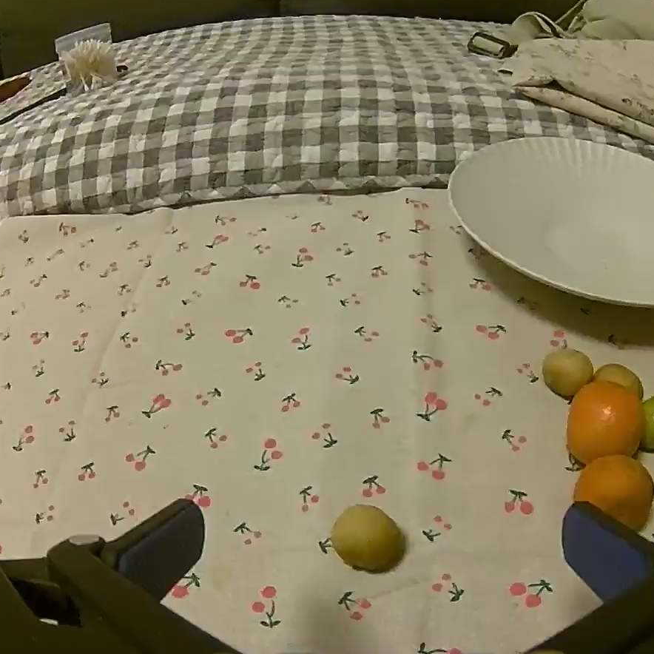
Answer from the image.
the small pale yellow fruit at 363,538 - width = 3 centimeters
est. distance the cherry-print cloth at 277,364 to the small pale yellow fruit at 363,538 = 13 centimeters
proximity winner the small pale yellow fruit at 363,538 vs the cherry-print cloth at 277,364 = The small pale yellow fruit
